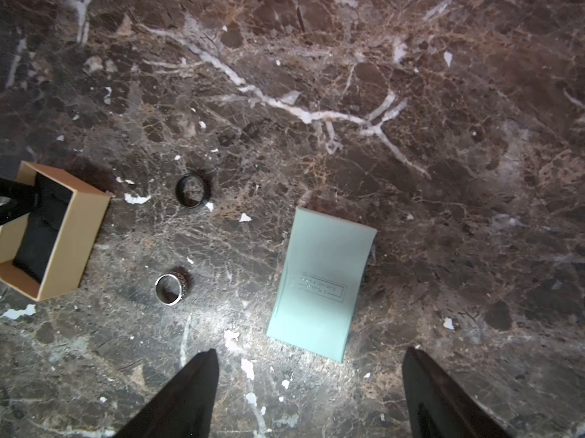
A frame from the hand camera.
which one is more distant the spot at (120, 271) or the spot at (399, 31)
the spot at (120, 271)
Between the spot at (313, 356) and the spot at (136, 226), which is nearer the lens?
the spot at (313, 356)
Work out how far the spot at (582, 335) is from the camera's viewpoint.
13.6 cm
